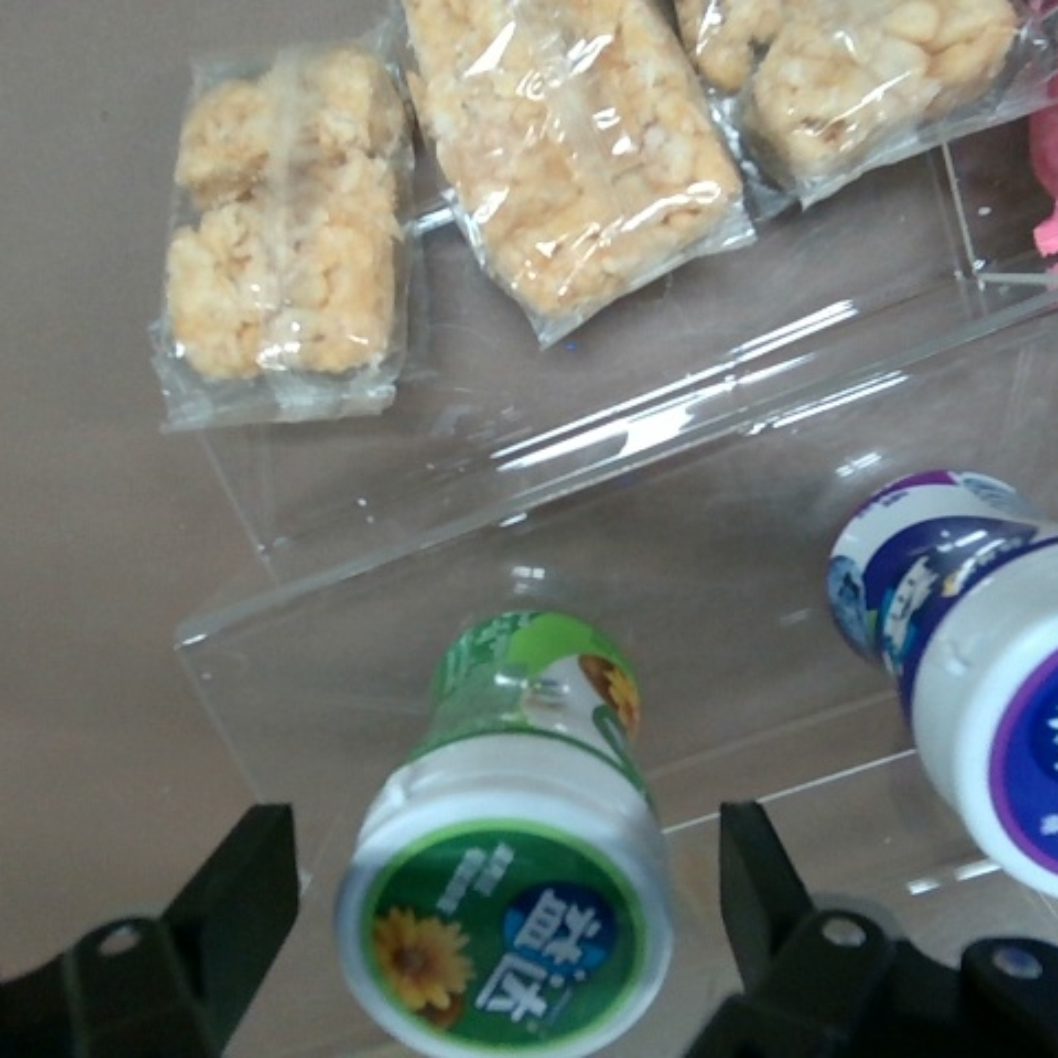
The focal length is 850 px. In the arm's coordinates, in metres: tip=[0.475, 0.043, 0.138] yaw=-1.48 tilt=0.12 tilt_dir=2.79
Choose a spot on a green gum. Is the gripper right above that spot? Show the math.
Green gum: at (525, 869)
Where the gripper would land: (514, 822)
Error right in the image ≈ 0.006 m
Error up in the image ≈ 0.007 m (as if seen from straight overhead; perspective puts the point's pixel below the landing spot)
Image right, in the arm's axes = (cos(yaw), sin(yaw)) = (cos(-1.48), sin(-1.48)) = (0.091, -0.996)
Image up, in the arm's axes = (-sin(yaw), cos(yaw)) = (0.996, 0.091)
Move = error right × image right + error up × image up = 0.006 × (0.091, -0.996) + 0.007 × (0.996, 0.091) = (0.008, -0.005) m
Goal = tip + move = (0.475, 0.043) + (0.008, -0.005) = (0.483, 0.038) m
Length of the move = √(0.008² + (-0.005)²) = 0.009 m
Lined up (within 0.02 m)? 0.009 < 0.02, so yes
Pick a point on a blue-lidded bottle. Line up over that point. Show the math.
Blue-lidded bottle: at (1054, 673)
Where the gripper would land: (514, 822)
Error right in the image ≈ 0.081 m
Error up in the image ≈ 0.039 m
Image right, in the arm's axes = (cos(yaw), sin(yaw)) = (cos(-1.48), sin(-1.48)) = (0.091, -0.996)
Image up, in the arm's axes = (-sin(yaw), cos(yaw)) = (0.996, 0.091)
Move = error right × image right + error up × image up = 0.081 × (0.091, -0.996) + 0.039 × (0.996, 0.091) = (0.046, -0.077) m
Goal = tip + move = (0.475, 0.043) + (0.046, -0.077) = (0.521, -0.034) m
Length of the move = √(0.046² + (-0.077)²) = 0.090 m
Lined up to begin with (within 0.02 m)? 0.090 ≥ 0.02, so no
